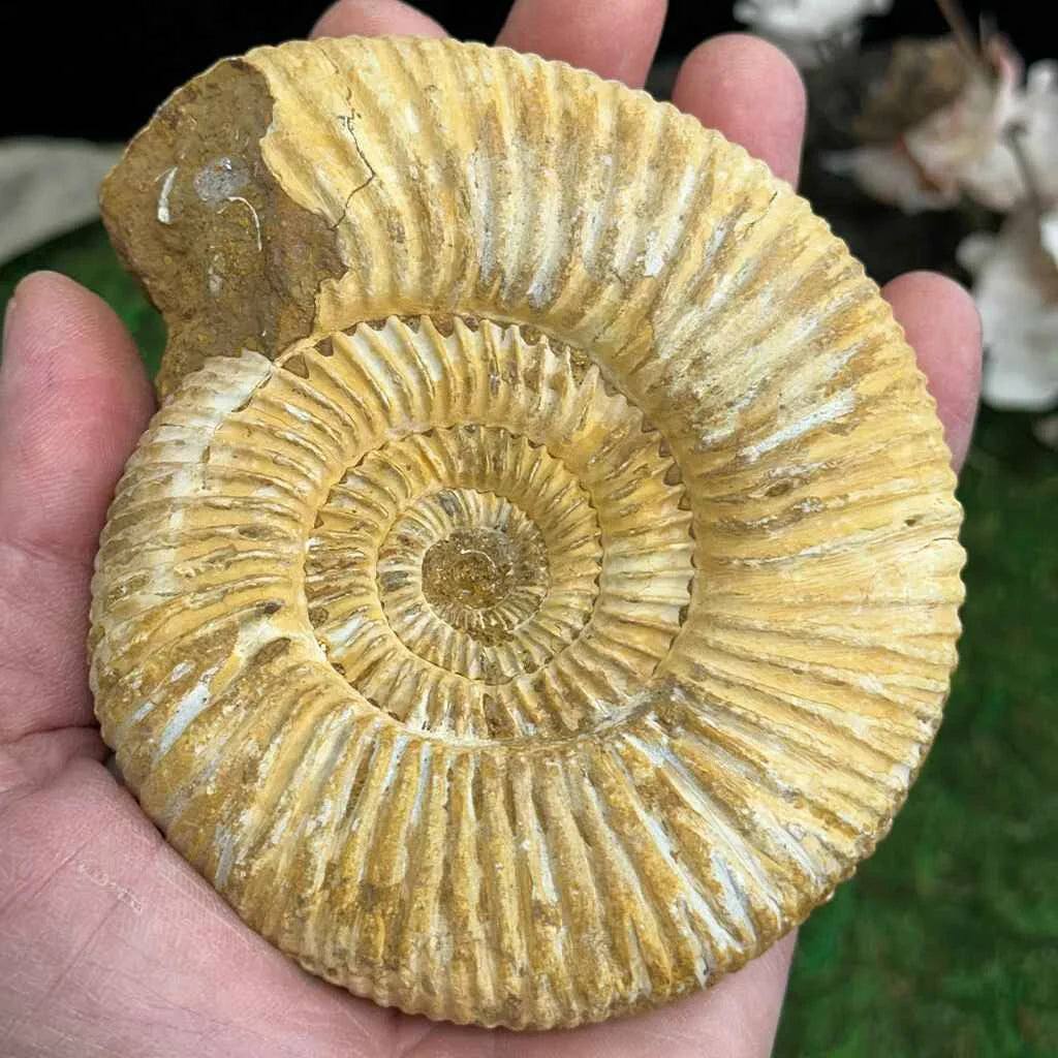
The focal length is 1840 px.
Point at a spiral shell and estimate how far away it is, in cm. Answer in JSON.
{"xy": [512, 534], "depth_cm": 21.6}
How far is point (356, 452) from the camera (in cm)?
21.3
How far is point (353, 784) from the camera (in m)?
0.205
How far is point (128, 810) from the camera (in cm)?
21.5
